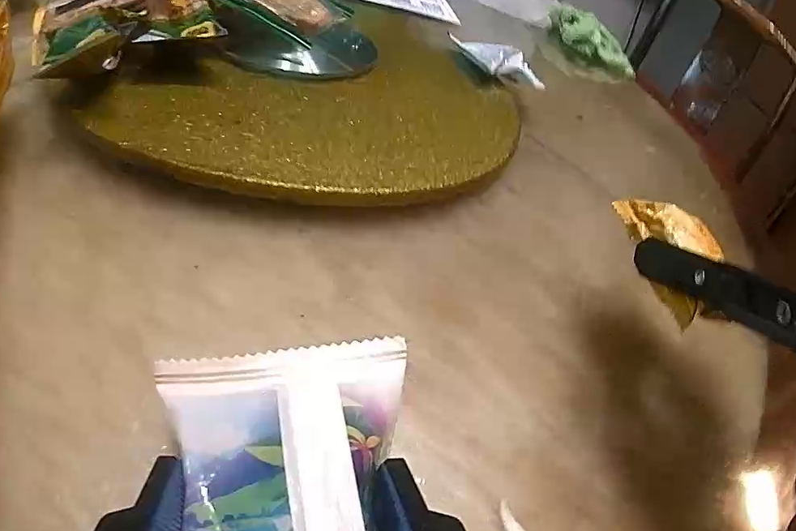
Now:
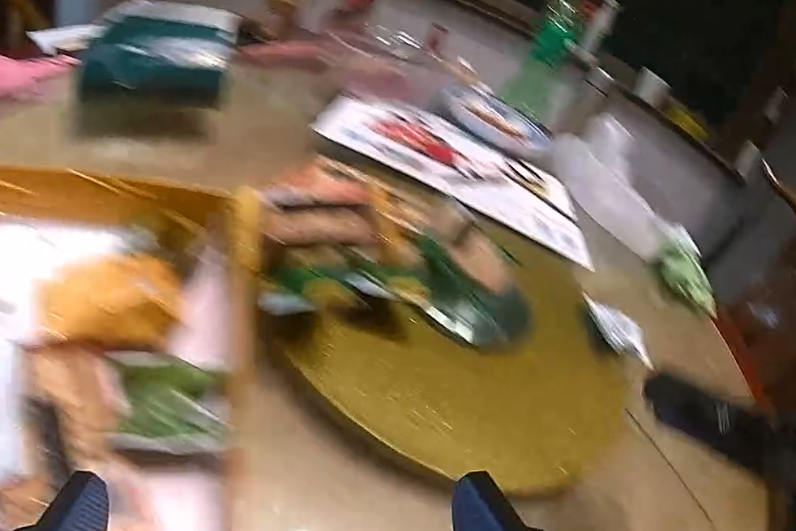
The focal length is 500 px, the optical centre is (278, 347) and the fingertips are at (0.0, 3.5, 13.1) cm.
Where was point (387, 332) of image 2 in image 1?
[191, 82]
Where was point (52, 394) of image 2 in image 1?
out of view
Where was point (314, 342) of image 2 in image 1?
[106, 102]
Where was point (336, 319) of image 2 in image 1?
[131, 81]
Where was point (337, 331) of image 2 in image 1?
[129, 90]
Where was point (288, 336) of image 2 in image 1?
[79, 105]
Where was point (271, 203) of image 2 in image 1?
[52, 10]
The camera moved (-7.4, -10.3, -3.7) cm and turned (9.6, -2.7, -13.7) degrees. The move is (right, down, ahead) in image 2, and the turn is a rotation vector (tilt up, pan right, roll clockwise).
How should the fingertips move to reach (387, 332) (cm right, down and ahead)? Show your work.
In image 1: (191, 82)
Lens distortion: too large to triangulate
Depth by eye ≈ 30.8 cm
Right of the camera = (x − centre x) × depth ÷ focal length = (387 − 278) × 30.8 ÷ 500 = 6.7 cm
Down from the camera = (y − centre y) × depth ÷ focal length = (332 − 347) × 30.8 ÷ 500 = -0.9 cm
From the fingertips = (right, down, depth) − fingertips = (6.7, -0.9, 30.8) − (0.0, 3.5, 13.1) = (6.7, -4.4, 17.7) cm
Between the fingers? no
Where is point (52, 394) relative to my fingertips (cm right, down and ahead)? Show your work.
In image 1: out of view, so can't triangulate
Depth by eye ≈ 19.2 cm
Right of the camera ≈ -9.4 cm
Down from the camera ≈ 2.0 cm
From the fingertips = (right, down, depth) − fingertips = (-9.4, 2.0, 19.2) − (0.0, 3.5, 13.1) = (-9.4, -1.5, 6.1) cm
Between the fingers? no
